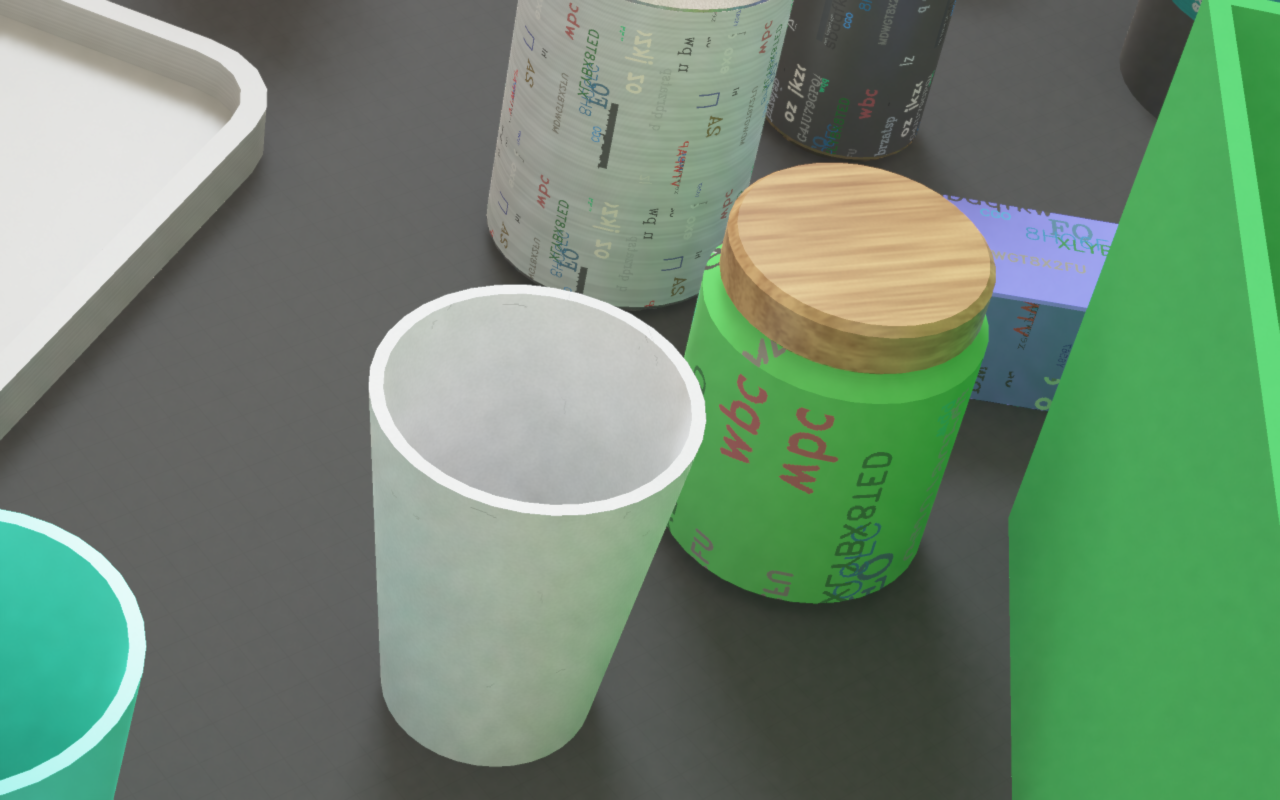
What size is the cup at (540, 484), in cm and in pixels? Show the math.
Real size ≈ 11.0 cm
Edges: (532, 286), (551, 752)
Size in pixels = sqrt((551 - 532)^2 + (752 - 286)^2) = 466 px
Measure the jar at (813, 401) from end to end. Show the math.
Real size ≈ 11.1 cm
Edges: (751, 591), (890, 173)
Size in pixels = sqrt((890 - 751)^2 + (591 - 173)^2) = 441 px
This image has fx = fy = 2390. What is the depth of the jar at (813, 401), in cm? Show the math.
Depth = focal length * real size / size in pixels = 2390 * 11.1 / 441 = 60.2 cm
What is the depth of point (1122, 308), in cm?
55.9
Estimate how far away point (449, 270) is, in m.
0.69
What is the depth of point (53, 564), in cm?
47.1
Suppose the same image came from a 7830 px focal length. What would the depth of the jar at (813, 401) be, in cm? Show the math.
Depth = focal length * real size / size in pixels = 7830 * 11.1 / 441 = 197.1 cm
